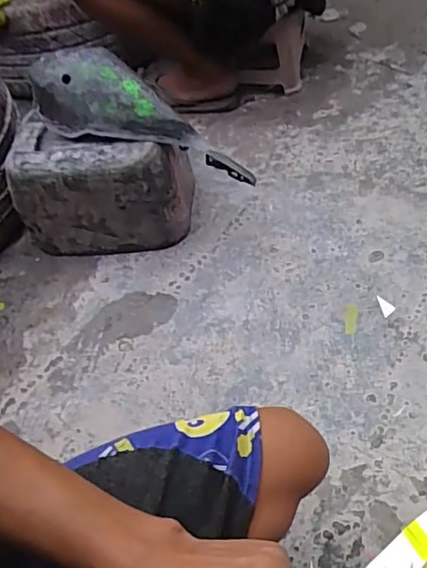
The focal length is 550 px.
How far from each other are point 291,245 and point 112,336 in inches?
14.98

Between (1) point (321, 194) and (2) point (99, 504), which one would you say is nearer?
(2) point (99, 504)

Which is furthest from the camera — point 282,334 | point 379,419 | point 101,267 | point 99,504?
point 101,267

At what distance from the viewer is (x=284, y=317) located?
982mm

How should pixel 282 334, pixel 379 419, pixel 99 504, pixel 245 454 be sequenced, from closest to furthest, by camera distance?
pixel 99 504 < pixel 245 454 < pixel 379 419 < pixel 282 334

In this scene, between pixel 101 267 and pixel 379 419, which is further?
pixel 101 267

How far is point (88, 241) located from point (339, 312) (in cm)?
51.9

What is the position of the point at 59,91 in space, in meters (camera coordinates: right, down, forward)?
(-0.268, -0.339, 1.067)

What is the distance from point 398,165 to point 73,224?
0.69 metres

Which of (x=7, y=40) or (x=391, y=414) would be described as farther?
(x=7, y=40)

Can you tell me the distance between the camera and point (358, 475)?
766 mm

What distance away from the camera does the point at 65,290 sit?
1118mm

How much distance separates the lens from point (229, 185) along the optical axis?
125.1 centimetres

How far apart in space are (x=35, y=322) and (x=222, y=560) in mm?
821

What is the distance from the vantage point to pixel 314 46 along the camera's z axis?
1.73 meters

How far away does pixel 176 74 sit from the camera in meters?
1.47

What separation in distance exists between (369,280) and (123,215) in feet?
1.56

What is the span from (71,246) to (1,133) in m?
0.25

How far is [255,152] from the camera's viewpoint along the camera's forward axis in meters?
1.32

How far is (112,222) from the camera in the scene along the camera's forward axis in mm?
1097

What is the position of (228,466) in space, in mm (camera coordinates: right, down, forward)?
(14, 169, 497)

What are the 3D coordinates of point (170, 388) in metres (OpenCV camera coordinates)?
(-0.069, 0.177, 0.925)

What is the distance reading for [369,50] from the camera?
154.0 cm
